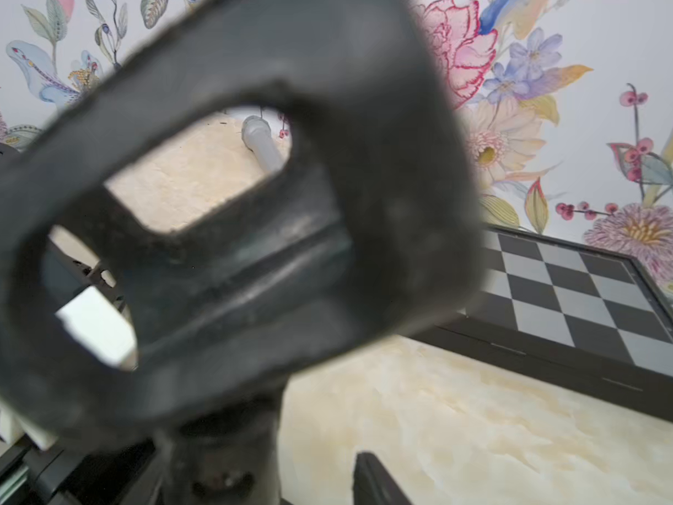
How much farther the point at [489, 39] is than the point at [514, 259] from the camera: 99mm.
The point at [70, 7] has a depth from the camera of 510mm.
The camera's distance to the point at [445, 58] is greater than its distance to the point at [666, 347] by 193mm.
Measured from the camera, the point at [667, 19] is 403mm away.
